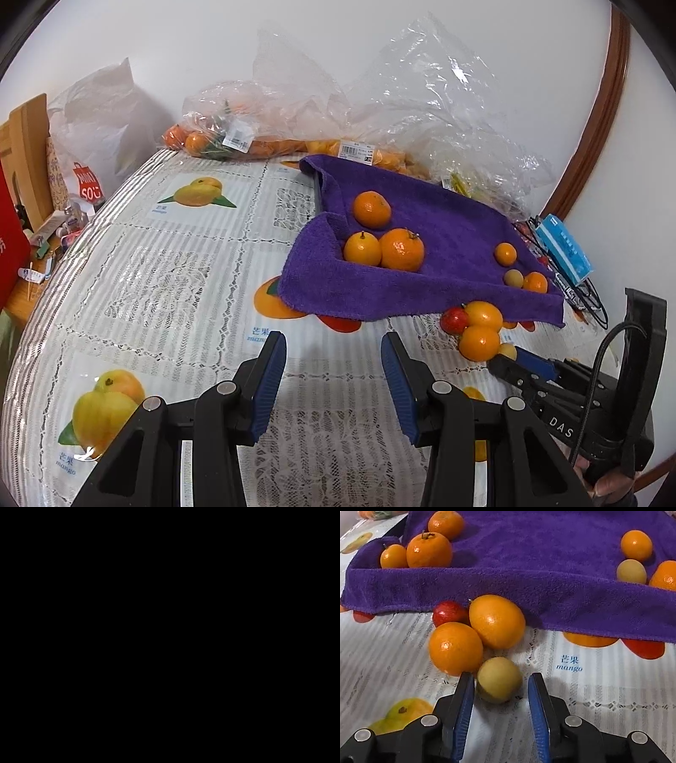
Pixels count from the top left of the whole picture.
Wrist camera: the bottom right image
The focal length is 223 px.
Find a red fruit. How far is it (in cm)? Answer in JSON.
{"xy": [449, 612], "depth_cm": 14.7}
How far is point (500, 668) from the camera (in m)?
0.115
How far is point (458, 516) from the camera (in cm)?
23.3
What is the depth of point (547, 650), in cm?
14.4
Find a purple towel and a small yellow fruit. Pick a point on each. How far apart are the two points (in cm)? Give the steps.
Purple towel: at (544, 547), depth ≈ 21.6 cm
Small yellow fruit: at (498, 679), depth ≈ 11.2 cm
Difference across the image ≈ 11.5 cm
Depth difference = 21.6 - 11.2 = 10.4 cm
Distance = √(difference across the image² + depth difference²) = √(11.5² + 10.4²) = 15.5 cm
